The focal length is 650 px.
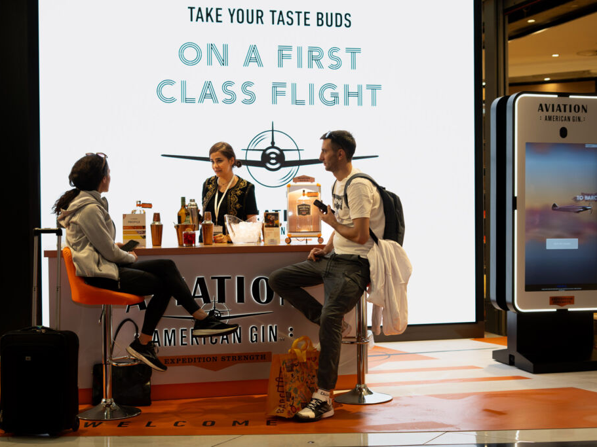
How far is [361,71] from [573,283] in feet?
8.75

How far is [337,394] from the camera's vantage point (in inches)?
169

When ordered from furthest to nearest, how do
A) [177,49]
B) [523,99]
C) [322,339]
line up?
[177,49]
[523,99]
[322,339]

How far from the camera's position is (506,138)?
199 inches

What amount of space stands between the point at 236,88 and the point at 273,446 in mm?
3601

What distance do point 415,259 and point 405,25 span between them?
224cm

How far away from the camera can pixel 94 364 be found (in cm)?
409

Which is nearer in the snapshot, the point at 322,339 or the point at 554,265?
the point at 322,339

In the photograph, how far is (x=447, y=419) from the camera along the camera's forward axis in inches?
145

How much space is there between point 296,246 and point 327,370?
2.99 feet

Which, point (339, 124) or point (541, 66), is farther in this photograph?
point (541, 66)

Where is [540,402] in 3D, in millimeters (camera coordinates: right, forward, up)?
(1503, 4051, -1113)

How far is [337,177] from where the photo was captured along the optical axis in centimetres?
401

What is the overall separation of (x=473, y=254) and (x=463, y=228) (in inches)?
10.8

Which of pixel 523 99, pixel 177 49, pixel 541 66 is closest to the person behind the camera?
pixel 523 99

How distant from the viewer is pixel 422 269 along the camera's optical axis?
6241 mm

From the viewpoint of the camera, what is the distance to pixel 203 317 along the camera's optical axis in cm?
384

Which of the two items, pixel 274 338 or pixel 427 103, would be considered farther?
pixel 427 103

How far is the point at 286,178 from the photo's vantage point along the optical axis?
19.8 feet

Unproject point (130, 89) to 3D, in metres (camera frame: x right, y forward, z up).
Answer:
(-1.49, 5.77, 1.19)

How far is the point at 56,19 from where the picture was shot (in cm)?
568

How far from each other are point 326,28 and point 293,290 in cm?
305

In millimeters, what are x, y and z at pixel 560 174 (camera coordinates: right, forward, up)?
(2038, 5082, 382)
